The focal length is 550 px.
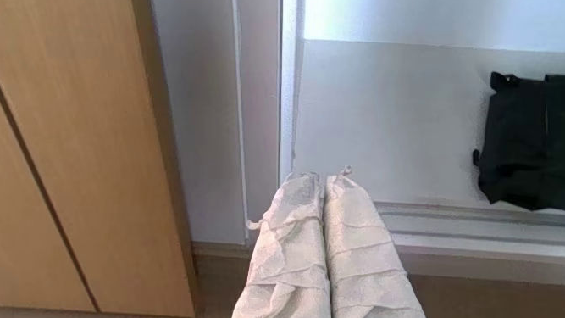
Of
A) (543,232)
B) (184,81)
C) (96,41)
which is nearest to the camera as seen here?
(96,41)

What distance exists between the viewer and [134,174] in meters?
0.624

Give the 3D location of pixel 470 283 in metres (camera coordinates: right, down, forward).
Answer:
(0.319, 0.212, 0.927)

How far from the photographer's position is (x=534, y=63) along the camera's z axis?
125.5 cm

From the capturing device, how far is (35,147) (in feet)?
1.962

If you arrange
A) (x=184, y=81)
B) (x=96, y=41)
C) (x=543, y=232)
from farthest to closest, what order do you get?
1. (x=543, y=232)
2. (x=184, y=81)
3. (x=96, y=41)

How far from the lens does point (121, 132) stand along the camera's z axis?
0.582 meters

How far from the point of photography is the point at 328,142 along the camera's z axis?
3.436 ft

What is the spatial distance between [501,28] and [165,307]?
949mm

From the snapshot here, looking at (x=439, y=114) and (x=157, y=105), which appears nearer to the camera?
(x=157, y=105)

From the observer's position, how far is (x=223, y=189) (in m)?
0.811

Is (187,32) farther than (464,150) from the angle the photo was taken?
No

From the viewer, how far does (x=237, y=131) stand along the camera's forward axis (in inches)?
29.03

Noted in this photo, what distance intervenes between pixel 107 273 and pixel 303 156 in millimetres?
414

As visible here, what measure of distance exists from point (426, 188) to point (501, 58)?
1.521 ft

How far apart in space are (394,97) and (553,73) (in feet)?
1.193

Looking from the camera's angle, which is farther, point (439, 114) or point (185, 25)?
point (439, 114)

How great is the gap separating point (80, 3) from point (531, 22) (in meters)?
1.066

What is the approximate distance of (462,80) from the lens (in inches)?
47.57

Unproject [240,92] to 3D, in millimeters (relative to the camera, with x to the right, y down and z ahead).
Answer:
(-53, -81, 695)

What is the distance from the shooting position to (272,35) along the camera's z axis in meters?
0.646

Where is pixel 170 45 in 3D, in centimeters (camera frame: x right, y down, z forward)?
(-12.8, -12.8, 64.4)

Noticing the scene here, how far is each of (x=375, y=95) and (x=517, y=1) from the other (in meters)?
0.375
